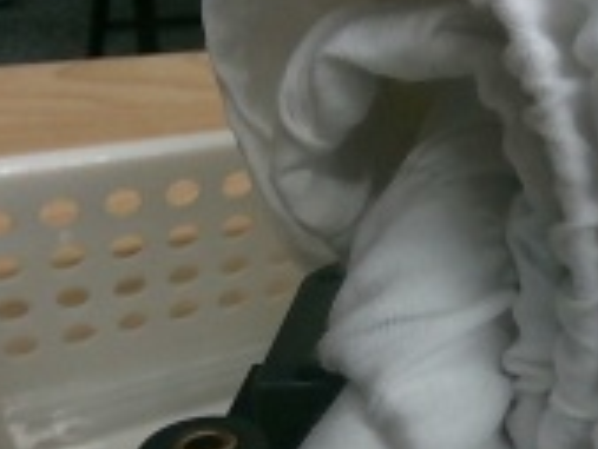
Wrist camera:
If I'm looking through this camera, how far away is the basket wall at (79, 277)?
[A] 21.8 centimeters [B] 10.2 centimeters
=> [A] 21.8 centimeters
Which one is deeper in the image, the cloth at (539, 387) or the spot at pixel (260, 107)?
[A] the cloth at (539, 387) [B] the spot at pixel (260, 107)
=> [B] the spot at pixel (260, 107)
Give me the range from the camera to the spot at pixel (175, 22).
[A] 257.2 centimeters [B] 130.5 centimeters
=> [B] 130.5 centimeters
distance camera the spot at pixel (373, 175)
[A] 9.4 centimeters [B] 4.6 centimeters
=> [A] 9.4 centimeters
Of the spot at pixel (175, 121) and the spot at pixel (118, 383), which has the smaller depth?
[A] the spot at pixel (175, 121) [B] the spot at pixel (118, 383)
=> [B] the spot at pixel (118, 383)
